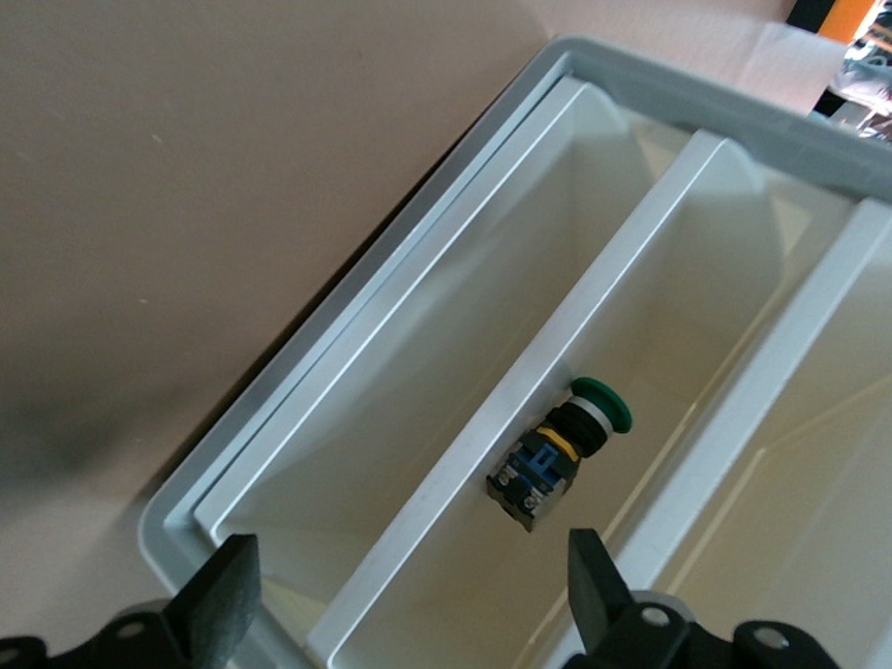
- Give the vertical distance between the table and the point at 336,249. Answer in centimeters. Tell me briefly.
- It's 0.0 centimeters up.
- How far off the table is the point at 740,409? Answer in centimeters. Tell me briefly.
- Its height is 15.4 centimeters.
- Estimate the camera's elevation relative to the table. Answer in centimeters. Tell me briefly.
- It's 14.1 centimeters up.
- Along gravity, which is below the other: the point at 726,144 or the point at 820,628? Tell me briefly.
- The point at 726,144 is lower.
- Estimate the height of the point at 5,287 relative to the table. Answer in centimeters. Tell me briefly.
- Its height is 0.0 centimeters.
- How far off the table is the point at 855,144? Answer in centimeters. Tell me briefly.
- Its height is 13.3 centimeters.
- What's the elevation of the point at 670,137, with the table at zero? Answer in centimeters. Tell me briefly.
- It's 7.1 centimeters up.
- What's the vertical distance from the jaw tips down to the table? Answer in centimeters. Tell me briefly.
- The tips are 10.2 centimeters up.
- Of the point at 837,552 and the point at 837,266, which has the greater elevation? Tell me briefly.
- The point at 837,552 is higher.
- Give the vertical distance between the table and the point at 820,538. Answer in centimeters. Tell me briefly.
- Its height is 22.1 centimeters.
